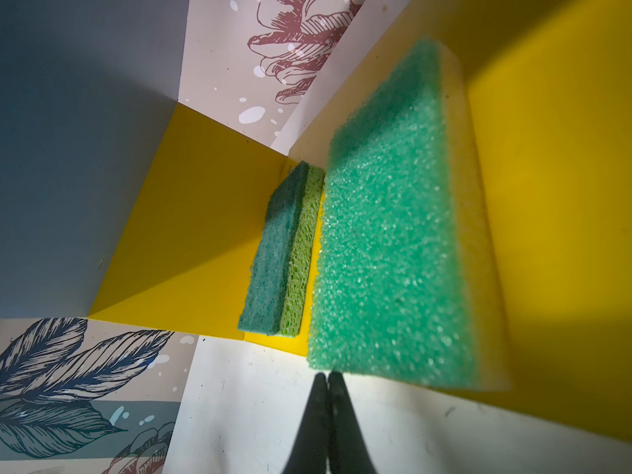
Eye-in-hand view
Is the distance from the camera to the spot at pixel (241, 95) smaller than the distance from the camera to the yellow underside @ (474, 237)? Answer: No.
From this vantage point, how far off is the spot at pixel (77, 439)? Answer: I'd estimate 0.495 metres.
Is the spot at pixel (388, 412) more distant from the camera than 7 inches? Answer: No.
